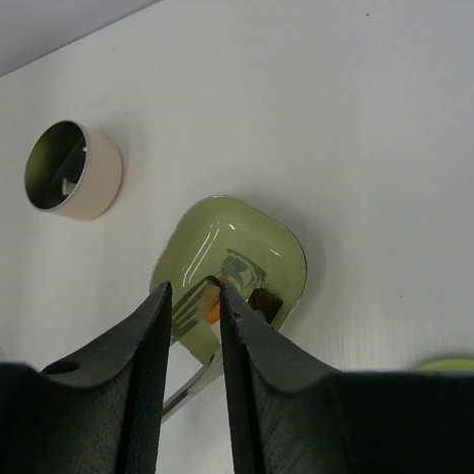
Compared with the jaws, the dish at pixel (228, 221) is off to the right.
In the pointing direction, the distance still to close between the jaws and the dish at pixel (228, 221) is eighteen centimetres.
